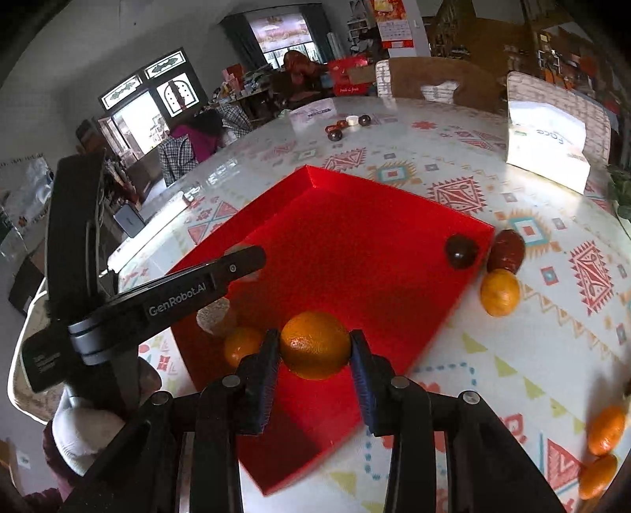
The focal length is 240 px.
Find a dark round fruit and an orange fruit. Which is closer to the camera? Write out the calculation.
Dark round fruit: at (461, 250), depth ≈ 15.9 cm
Orange fruit: at (314, 341), depth ≈ 10.2 cm
Compare the depths: 10.2 < 15.9
Answer: orange fruit
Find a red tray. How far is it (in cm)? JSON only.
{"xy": [353, 248], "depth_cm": 22.0}
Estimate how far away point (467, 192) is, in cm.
22.7
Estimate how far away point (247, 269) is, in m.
0.174
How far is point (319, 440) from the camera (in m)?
0.126
